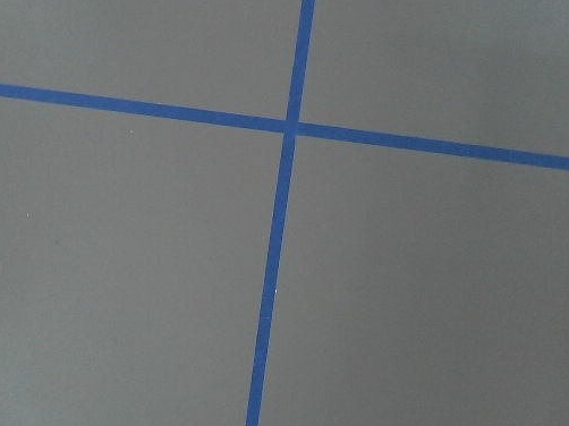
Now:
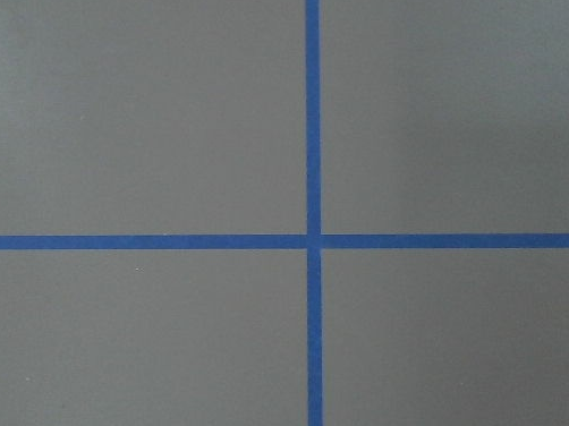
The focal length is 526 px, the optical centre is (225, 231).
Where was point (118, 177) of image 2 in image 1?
[123, 44]
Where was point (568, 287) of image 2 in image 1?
[505, 196]
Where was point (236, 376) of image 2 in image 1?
[207, 235]
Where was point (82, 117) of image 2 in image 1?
out of view
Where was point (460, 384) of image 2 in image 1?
[396, 266]
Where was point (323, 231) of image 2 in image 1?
[301, 119]
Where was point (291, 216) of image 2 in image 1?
[274, 103]
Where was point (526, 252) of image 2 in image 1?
[475, 161]
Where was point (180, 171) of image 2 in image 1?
[180, 47]
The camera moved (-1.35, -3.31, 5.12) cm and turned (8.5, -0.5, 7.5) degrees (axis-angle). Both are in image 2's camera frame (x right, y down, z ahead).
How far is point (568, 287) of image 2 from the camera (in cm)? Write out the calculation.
Same point in image 1: (505, 196)
Lens distortion: small
Without the rotation = (505, 196) rotated by (-8.5, 0.5, -7.5) degrees = (508, 237)
Shift in x = 508 - 568 = -60 px
Pixels from centre = 508 - 225 = 283 px
Depth = (focal length * move right - pixels from centre * move ahead) / shift = (526 * (-1.35) - 283 * 5.12) / (-60) = (-710.1 - 1448.96) / (-60) = -2159.06 / (-60) = 36.0 cm
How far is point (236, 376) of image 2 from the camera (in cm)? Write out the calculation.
Same point in image 1: (207, 235)
Lens distortion: small
Without the rotation = (207, 235) rotated by (-8.5, 0.5, -7.5) degrees = (217, 316)
Shift in y = 316 - 376 = -60 px
Pixels from centre = 316 - 231 = 85 px
Depth = (focal length * move down - pixels from centre * move ahead) / shift = (526 * (-3.31) - 85 * 5.12) / (-60) = (-1741.06 - 435.2) / (-60) = -2176.26 / (-60) = 36.3 cm
